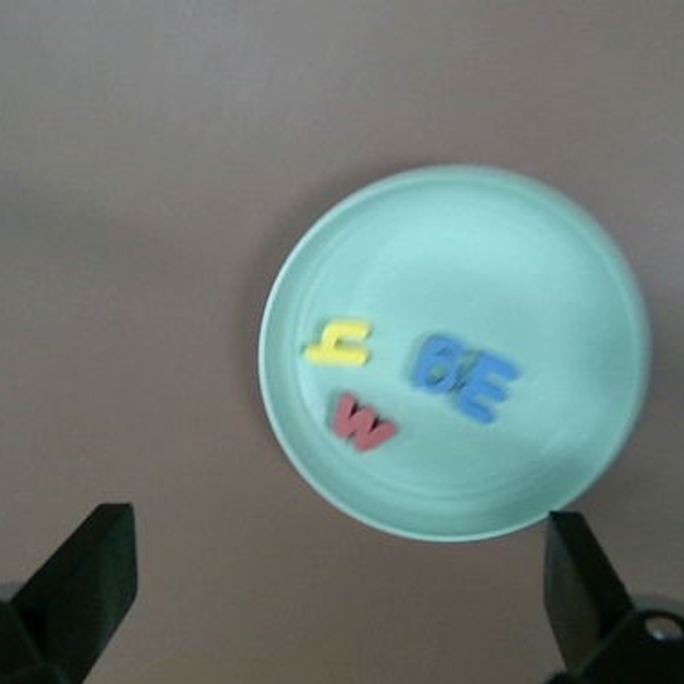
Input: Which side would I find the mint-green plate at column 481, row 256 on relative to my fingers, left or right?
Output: Right
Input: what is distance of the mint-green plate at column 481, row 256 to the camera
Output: Approximately 0.374 metres
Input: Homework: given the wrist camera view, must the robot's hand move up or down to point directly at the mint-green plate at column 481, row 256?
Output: Up
